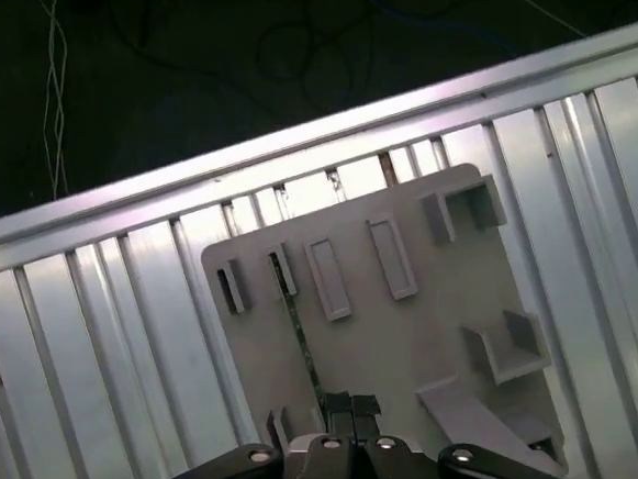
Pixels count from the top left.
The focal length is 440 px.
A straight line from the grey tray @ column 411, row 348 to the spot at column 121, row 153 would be 105.8 cm long.
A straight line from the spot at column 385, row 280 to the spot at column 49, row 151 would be 115.5 cm long.
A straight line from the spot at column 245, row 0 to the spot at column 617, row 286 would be 113.2 cm long.
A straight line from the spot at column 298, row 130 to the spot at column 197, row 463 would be 25.3 cm long.
